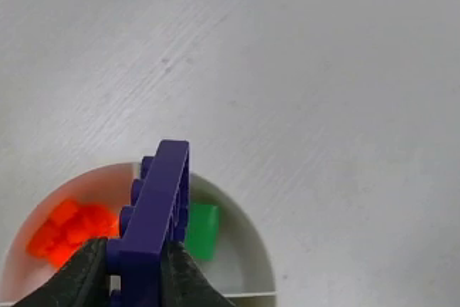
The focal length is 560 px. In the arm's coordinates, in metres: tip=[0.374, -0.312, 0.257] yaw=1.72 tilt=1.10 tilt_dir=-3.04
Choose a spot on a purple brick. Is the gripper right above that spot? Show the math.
Purple brick: pixel (154, 253)
Spot straight below the gripper: (132, 250)
Offset right in the picture ≈ 0.004 m
Offset up in the picture ≈ -0.004 m
Picture right, in the arm's axes = (cos(yaw), sin(yaw)) = (cos(1.72), sin(1.72)) = (-0.149, 0.989)
Picture up, in the arm's axes = (-sin(yaw), cos(yaw)) = (-0.989, -0.149)
Move = offset right × picture right + offset up × picture up = 0.004 × (-0.149, 0.989) + (-0.004) × (-0.989, -0.149) = (0.003, 0.005) m
Goal = tip + move = (0.374, -0.312) + (0.003, 0.005) = (0.377, -0.307) m
Distance to move = √(0.003² + 0.005²) = 0.006 m
Lined up (within 0.02 m)? 0.006 < 0.02, so yes
